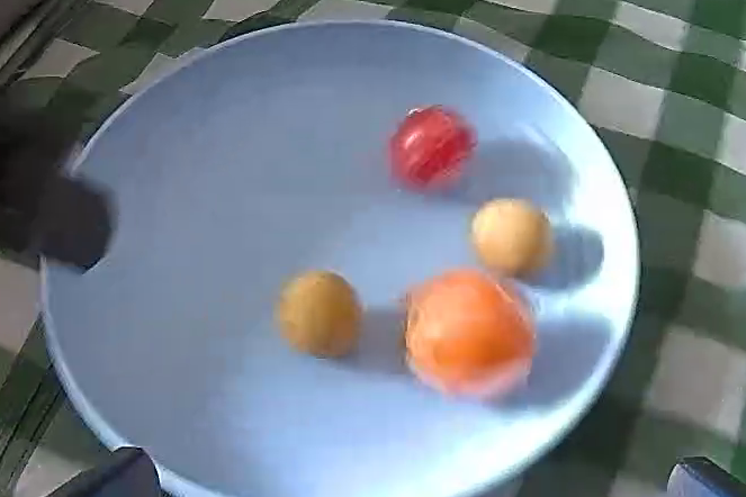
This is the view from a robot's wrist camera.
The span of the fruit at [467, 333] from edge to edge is 38 mm.
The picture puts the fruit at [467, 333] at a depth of 238 mm.
